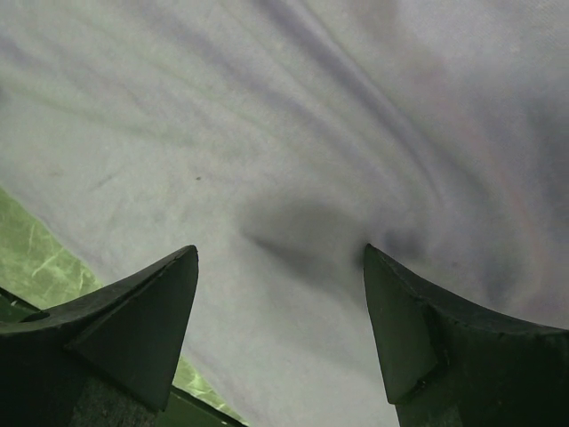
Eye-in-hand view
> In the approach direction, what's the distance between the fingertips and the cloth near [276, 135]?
3.8 cm
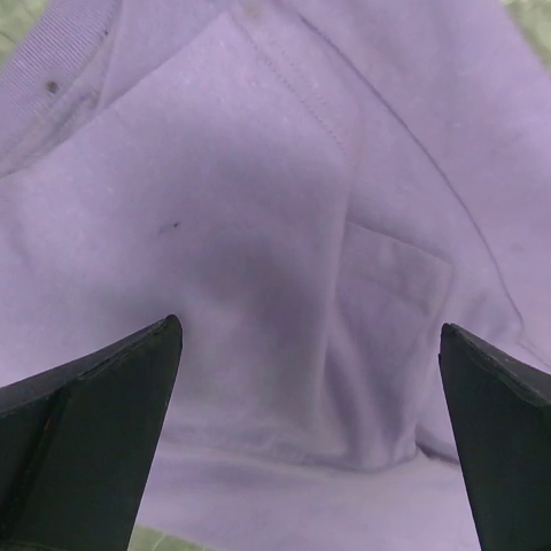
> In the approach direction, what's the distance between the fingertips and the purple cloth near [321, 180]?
6.9 cm
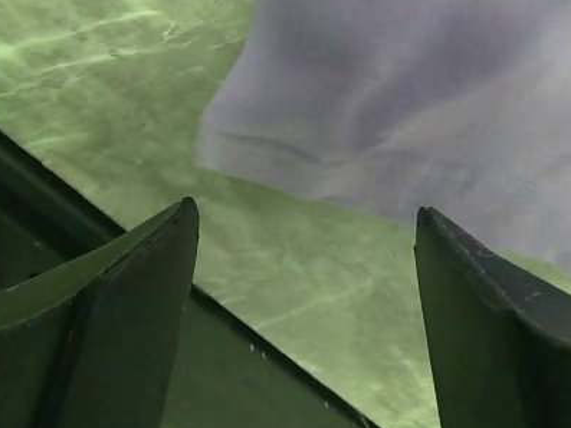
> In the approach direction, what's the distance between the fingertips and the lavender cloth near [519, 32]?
3.1 cm
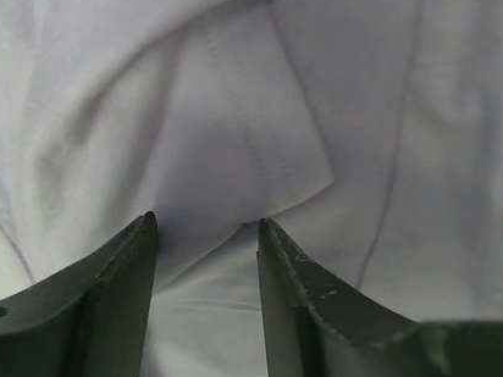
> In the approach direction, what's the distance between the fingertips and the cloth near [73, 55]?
4.2 cm
